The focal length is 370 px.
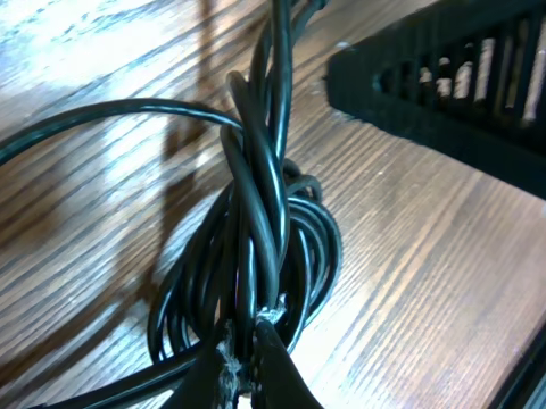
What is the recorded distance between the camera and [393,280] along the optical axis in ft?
0.68

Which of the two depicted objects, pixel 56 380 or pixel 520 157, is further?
pixel 56 380

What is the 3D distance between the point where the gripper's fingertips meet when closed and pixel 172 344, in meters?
0.05

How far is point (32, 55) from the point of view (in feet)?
0.32

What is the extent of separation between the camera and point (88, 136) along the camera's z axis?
0.357 feet

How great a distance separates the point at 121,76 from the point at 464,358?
0.29 meters

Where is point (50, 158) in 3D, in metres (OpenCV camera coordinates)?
(-0.065, -0.014, 0.104)

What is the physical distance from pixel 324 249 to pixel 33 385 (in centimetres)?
10.6

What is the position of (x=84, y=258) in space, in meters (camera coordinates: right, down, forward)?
(-0.061, 0.017, 0.115)

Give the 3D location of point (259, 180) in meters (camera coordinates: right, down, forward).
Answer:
(-0.003, -0.006, 0.092)

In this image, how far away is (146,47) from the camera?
0.371ft

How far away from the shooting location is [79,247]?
0.11m

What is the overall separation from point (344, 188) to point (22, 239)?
128 mm

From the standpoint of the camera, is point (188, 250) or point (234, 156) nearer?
point (234, 156)

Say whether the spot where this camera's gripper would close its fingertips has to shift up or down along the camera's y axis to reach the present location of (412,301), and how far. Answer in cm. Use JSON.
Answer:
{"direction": "down", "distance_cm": 2.3}

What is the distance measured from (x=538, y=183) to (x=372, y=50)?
0.05m

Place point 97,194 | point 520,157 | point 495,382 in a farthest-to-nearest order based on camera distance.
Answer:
1. point 495,382
2. point 97,194
3. point 520,157

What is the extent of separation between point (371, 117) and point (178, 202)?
0.07 metres

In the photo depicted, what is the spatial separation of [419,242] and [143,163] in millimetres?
160

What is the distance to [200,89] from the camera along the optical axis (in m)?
0.13

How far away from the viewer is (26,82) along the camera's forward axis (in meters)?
0.10

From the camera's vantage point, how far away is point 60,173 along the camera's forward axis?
10.7 cm

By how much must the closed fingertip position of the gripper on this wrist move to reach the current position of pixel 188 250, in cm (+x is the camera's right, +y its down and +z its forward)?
(-2.3, -1.8, 3.1)

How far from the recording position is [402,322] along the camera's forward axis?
0.22 meters

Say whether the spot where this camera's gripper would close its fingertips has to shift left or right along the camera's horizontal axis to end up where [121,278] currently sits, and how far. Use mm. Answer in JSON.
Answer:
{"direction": "left", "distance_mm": 45}

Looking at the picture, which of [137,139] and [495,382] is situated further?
[495,382]

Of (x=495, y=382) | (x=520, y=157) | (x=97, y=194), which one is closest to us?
(x=520, y=157)
